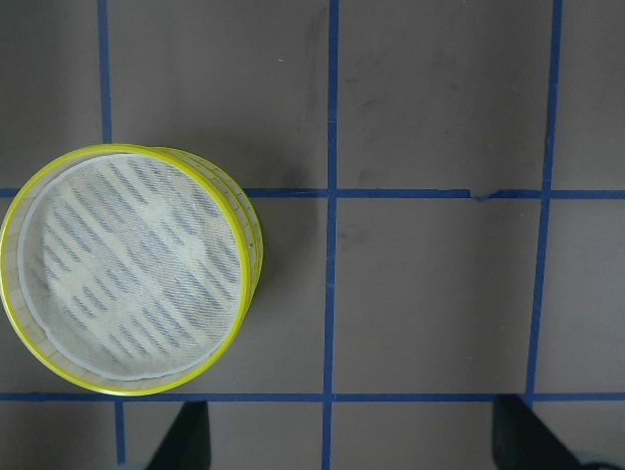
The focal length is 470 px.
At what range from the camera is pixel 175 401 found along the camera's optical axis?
545 mm

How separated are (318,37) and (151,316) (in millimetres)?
329

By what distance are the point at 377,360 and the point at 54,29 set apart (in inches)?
19.76

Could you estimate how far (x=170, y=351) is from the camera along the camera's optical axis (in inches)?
17.51

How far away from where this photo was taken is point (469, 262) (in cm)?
52.2

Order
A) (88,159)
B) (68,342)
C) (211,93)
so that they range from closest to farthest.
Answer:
(88,159), (68,342), (211,93)

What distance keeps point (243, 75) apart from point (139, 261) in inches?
8.65

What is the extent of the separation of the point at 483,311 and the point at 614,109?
25.9 cm

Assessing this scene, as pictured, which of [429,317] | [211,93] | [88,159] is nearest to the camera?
[88,159]

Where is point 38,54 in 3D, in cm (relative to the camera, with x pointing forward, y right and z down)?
(49.3, -29.0, -19.1)

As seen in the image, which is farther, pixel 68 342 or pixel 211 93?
pixel 211 93

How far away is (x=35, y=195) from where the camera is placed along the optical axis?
1.350 ft

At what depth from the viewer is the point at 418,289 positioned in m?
0.53

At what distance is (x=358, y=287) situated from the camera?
0.53m

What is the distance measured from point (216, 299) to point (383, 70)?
0.29 meters

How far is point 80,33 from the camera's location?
1.607 ft

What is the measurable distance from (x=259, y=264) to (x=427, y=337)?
0.21m

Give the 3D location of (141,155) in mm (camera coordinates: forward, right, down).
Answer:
(419, -153, -71)

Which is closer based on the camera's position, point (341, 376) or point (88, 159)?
point (88, 159)

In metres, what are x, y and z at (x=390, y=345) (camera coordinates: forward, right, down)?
(0.536, 0.089, 0.127)

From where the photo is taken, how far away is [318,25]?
488mm

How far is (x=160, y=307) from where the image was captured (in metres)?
0.45

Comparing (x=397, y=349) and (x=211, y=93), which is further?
(x=397, y=349)
